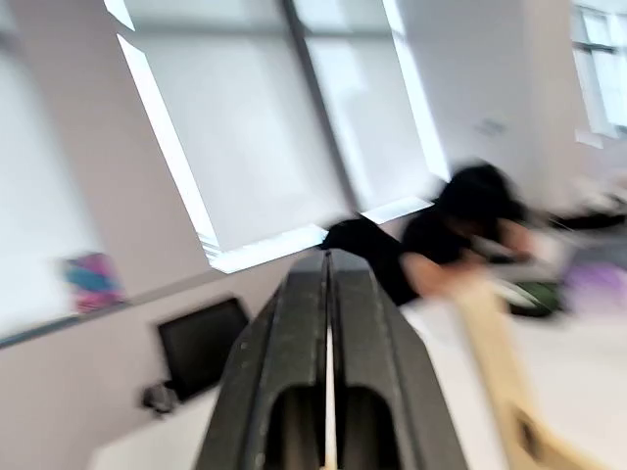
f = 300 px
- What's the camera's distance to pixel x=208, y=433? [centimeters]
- 5.3cm
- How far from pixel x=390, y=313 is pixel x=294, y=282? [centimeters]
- 2.4cm
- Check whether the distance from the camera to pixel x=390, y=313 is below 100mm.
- yes
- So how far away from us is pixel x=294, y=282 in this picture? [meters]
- 0.072m
